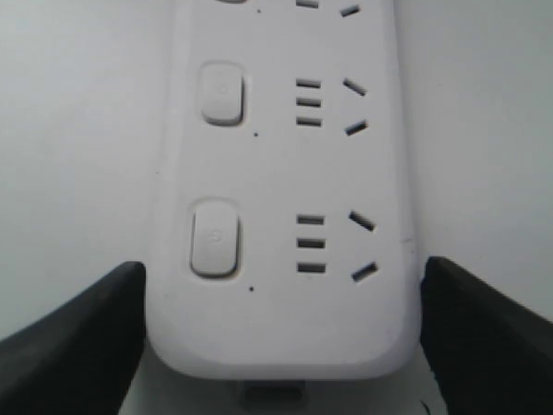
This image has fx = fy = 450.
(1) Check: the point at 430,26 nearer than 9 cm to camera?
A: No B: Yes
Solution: A: No
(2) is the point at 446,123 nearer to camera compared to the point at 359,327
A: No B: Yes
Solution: A: No
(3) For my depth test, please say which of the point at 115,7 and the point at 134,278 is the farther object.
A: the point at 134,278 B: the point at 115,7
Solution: B: the point at 115,7
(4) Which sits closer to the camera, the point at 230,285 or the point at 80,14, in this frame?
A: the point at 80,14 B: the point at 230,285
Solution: B: the point at 230,285
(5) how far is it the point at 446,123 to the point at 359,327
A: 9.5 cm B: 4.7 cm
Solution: A: 9.5 cm
